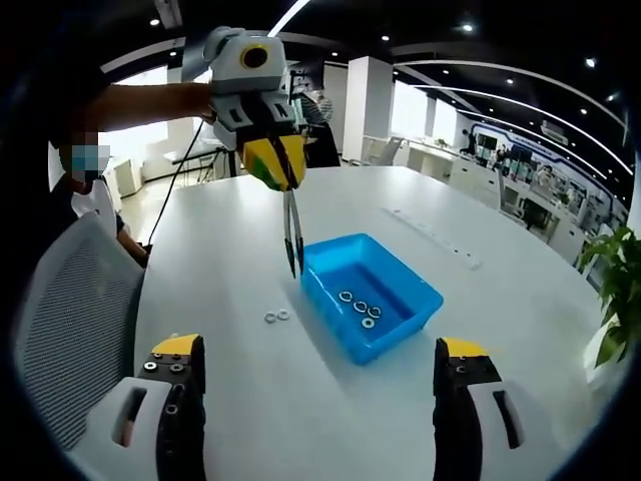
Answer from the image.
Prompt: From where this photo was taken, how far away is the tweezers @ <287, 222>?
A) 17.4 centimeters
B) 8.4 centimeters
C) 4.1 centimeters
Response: A

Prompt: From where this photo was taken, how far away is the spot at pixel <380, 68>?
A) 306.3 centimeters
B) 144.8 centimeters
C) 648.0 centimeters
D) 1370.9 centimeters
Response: A

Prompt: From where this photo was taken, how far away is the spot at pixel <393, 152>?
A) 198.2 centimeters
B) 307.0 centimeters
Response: A

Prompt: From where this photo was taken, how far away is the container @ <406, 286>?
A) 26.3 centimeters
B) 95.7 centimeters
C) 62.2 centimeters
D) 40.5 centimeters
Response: A

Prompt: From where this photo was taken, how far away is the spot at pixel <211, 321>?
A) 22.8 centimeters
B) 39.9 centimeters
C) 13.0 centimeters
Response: A

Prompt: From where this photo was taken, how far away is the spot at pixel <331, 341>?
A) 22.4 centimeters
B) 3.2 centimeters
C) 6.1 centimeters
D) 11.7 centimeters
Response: A

